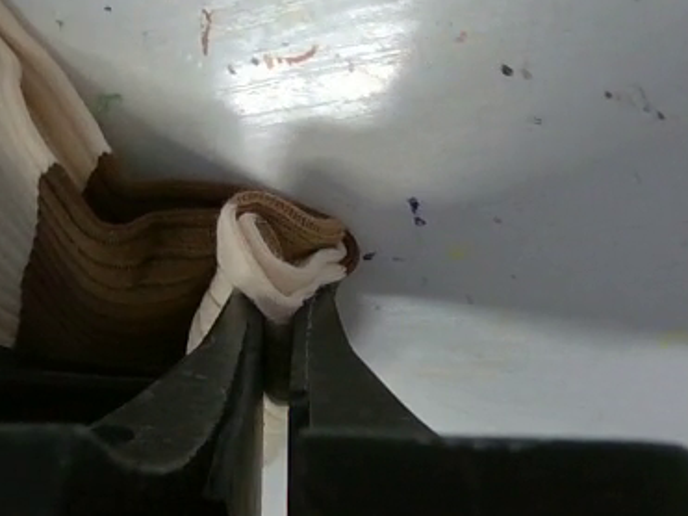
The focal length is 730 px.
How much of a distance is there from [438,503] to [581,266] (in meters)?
0.11

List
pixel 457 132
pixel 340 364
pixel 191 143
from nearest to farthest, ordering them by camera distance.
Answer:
pixel 340 364, pixel 457 132, pixel 191 143

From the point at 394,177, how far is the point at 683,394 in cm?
7.0

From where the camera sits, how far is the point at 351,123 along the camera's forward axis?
134 mm

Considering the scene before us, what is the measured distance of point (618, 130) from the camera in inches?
4.66

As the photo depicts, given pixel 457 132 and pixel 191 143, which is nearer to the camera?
pixel 457 132

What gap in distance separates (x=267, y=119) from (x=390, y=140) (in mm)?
25

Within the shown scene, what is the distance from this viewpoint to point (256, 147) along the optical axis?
0.473 feet

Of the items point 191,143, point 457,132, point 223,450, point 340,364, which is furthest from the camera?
point 191,143

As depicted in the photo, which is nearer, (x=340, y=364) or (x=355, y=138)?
(x=340, y=364)

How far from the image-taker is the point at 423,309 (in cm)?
15.4

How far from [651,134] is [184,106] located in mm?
86

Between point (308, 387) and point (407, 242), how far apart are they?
5.9cm

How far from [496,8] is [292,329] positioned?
0.202ft

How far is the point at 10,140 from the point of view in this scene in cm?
15.5

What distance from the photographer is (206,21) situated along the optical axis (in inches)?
5.17

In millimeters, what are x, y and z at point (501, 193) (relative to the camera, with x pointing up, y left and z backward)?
(12, -28, -132)

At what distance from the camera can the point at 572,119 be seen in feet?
0.39

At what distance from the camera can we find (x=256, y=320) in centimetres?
12.2

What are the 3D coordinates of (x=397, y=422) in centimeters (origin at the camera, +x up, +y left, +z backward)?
(-1.8, -0.6, -8.1)

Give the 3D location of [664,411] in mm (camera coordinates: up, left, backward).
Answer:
(-30, -63, -148)

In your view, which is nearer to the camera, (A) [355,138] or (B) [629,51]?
(B) [629,51]

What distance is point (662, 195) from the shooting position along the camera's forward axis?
12.2cm
